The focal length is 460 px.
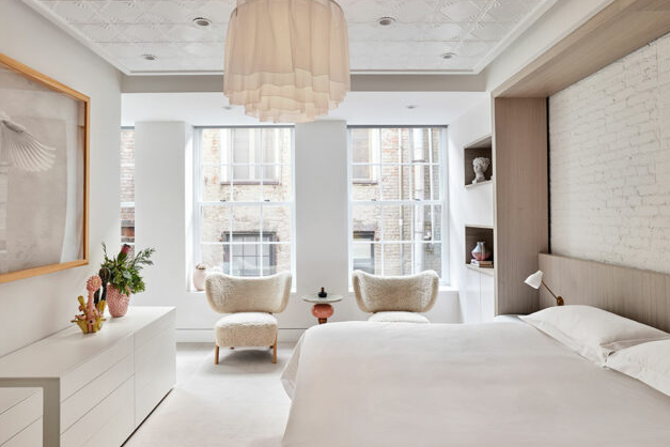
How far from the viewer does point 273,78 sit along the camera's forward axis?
6.55ft

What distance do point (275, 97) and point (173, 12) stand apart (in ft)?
3.65

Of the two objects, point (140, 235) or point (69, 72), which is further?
point (140, 235)

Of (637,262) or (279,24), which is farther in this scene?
(637,262)

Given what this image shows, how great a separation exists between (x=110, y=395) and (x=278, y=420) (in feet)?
3.70

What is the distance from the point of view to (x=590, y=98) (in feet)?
10.3

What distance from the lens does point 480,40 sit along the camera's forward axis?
10.9 ft

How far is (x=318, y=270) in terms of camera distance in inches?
209

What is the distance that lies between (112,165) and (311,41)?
2448 mm

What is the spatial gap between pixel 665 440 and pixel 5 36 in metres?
3.47

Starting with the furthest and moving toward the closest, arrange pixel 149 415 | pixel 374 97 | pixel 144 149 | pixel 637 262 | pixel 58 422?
pixel 144 149
pixel 374 97
pixel 149 415
pixel 637 262
pixel 58 422

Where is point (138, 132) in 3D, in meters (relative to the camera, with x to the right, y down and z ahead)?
(-2.24, -1.05, 5.21)

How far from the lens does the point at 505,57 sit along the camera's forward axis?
3594mm

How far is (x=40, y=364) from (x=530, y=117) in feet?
12.4

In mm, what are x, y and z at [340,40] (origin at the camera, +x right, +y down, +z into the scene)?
(25, -863, 2120)

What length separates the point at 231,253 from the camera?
5.61 metres

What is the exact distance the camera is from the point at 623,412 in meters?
1.75

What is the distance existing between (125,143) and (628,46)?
5303mm

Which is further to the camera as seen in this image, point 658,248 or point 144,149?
point 144,149

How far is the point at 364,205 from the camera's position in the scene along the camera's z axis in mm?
5698

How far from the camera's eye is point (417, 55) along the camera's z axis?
11.8 ft

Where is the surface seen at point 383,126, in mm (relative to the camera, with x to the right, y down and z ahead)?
(598, -1207, 5659)

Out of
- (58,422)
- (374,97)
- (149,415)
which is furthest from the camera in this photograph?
(374,97)
